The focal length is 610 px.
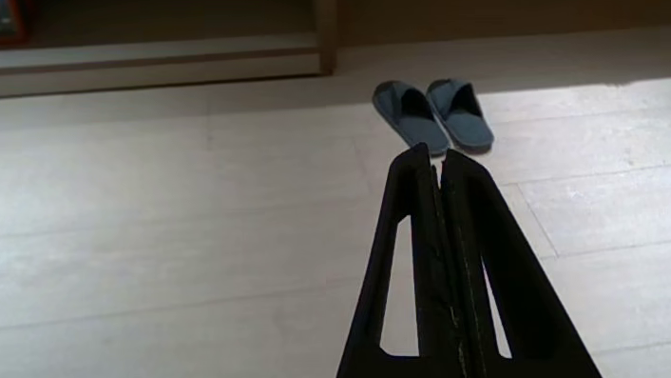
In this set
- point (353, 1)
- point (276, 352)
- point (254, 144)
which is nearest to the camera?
point (276, 352)

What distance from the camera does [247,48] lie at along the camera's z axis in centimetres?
140.0

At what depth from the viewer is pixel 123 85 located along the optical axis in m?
1.39

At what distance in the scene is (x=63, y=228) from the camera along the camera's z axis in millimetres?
1066

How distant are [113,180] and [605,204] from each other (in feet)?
2.99

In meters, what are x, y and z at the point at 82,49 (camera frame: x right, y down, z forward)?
(-0.550, -0.304, 1.387)

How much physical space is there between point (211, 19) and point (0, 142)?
53.8cm

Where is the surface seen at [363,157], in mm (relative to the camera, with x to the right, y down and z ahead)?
(57, -63, 1211)

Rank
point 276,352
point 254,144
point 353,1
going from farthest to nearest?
point 353,1
point 254,144
point 276,352

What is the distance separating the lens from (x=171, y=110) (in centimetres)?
133.5

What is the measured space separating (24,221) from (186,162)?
29.1 centimetres

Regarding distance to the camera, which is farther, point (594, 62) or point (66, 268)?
point (594, 62)

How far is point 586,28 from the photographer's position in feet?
5.40

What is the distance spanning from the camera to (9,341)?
0.89m

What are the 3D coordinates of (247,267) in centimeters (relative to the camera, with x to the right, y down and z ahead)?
(-13.9, 12.3, 99.7)

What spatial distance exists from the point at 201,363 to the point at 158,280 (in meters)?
0.18

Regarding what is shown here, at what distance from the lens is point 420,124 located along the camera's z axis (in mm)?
1277

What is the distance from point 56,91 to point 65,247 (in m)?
0.49

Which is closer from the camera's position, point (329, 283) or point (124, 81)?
point (329, 283)

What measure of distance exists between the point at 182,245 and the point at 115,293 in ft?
0.43

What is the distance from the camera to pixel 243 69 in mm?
1409

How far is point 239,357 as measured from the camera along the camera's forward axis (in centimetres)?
86.8

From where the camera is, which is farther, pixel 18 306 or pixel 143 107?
pixel 143 107
